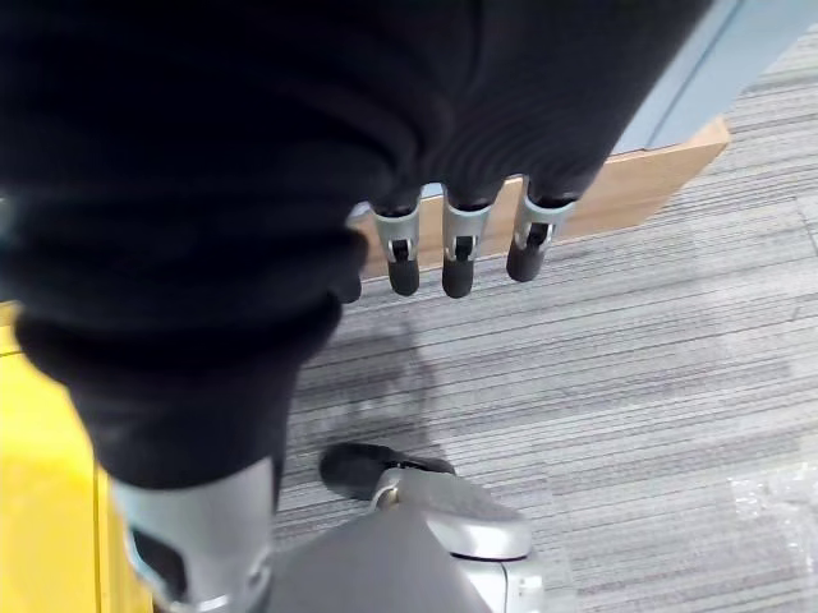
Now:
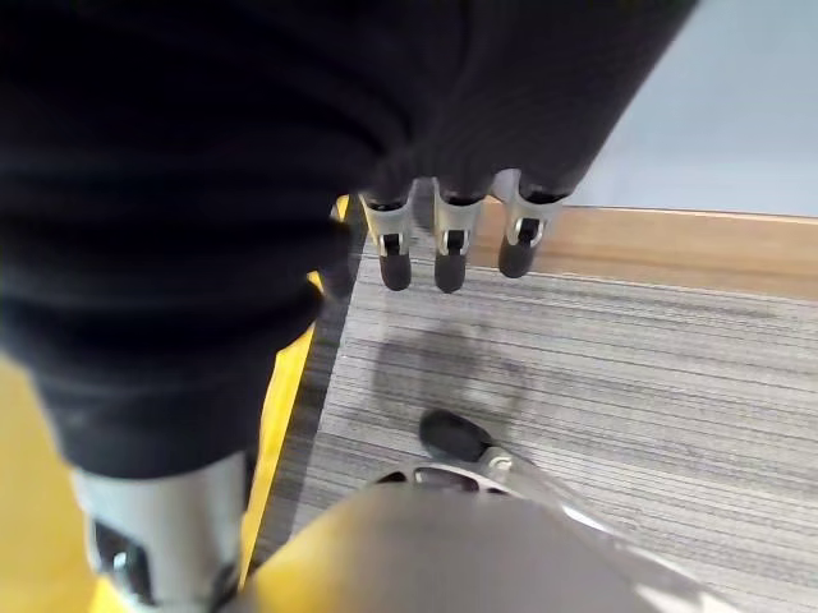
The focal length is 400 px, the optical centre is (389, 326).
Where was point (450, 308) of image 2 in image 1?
hidden
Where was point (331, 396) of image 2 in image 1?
hidden
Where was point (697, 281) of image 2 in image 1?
hidden
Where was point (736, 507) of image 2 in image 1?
[617, 426]
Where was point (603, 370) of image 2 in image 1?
[473, 348]
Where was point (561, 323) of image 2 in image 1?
[423, 316]
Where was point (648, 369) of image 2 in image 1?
[509, 332]
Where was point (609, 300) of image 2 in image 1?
hidden
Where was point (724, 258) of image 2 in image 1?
hidden
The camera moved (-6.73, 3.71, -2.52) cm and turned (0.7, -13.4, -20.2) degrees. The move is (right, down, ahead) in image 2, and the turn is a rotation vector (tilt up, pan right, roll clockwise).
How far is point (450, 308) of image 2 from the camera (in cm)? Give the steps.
Same point in image 1: hidden, so can't triangulate
Estimated depth: about 62.4 cm
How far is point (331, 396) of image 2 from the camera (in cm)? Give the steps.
Same point in image 1: hidden, so can't triangulate
Estimated depth: about 64.9 cm
